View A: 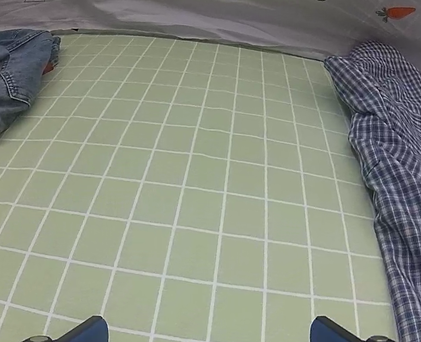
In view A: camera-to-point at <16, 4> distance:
57.8 cm
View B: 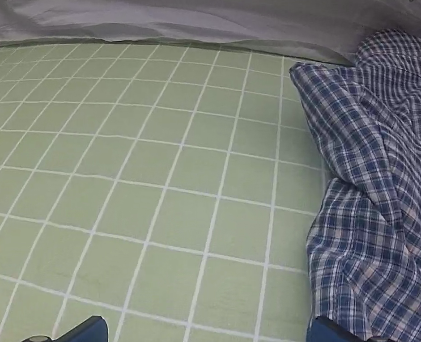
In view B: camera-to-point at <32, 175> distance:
24.6 cm
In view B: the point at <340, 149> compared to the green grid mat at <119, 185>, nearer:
the point at <340, 149>
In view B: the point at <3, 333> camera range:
15.7 cm
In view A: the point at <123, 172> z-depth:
31.1 cm
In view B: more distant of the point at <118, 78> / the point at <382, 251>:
the point at <118, 78>
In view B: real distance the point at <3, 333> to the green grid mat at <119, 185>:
13.2 cm
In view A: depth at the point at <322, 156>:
36.5 cm
